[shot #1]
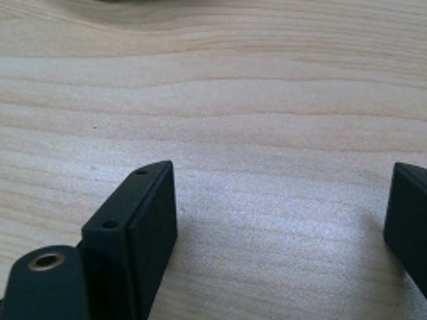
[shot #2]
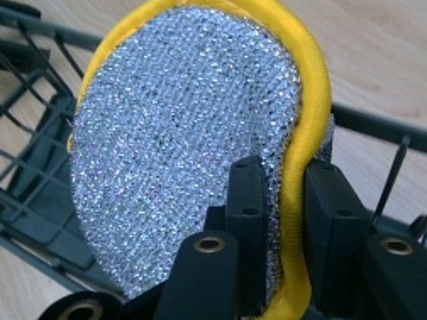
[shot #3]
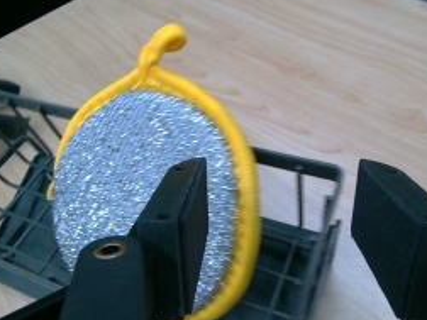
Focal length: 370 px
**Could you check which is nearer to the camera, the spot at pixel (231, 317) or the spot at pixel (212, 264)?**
the spot at pixel (212, 264)

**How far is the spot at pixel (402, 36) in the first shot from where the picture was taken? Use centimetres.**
14.2 centimetres

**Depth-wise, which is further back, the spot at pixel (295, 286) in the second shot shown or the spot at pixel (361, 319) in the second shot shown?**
the spot at pixel (295, 286) in the second shot shown

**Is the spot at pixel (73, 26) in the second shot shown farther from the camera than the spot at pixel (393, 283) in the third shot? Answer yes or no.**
yes

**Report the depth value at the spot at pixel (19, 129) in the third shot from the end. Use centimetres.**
13.2 centimetres

